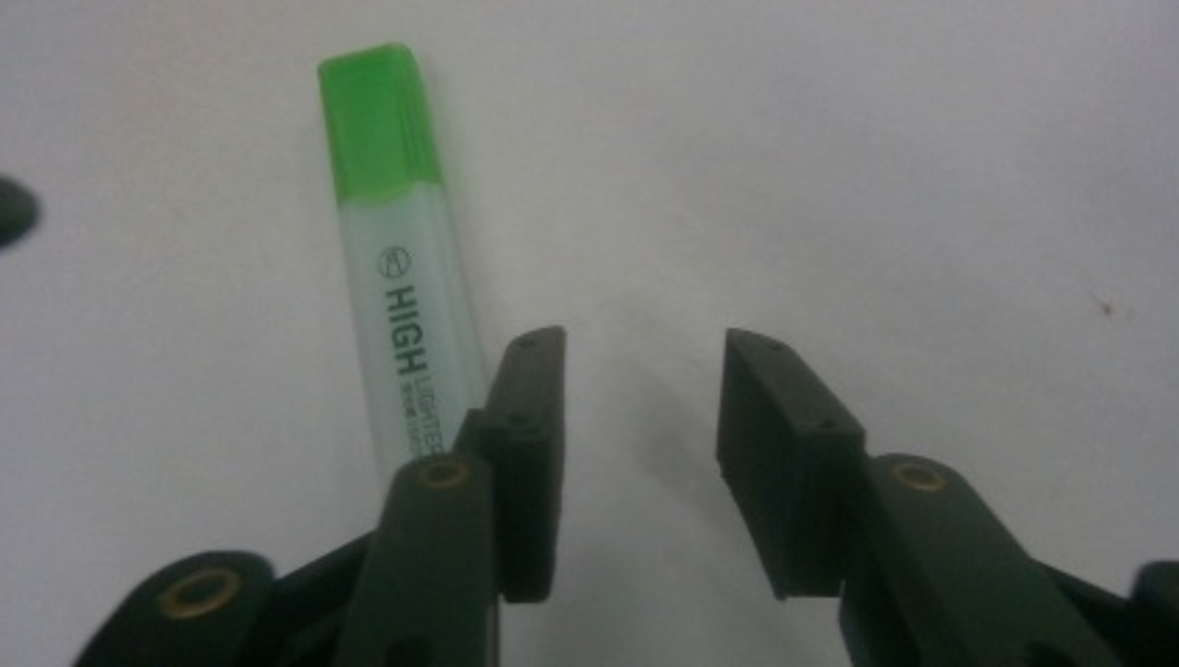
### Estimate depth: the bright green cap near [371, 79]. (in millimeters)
139 millimeters.

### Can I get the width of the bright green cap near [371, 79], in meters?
0.022 meters.

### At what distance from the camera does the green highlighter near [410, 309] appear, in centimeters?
12.8 centimeters.

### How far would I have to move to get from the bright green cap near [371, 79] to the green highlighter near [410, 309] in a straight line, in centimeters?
5.6 centimeters.

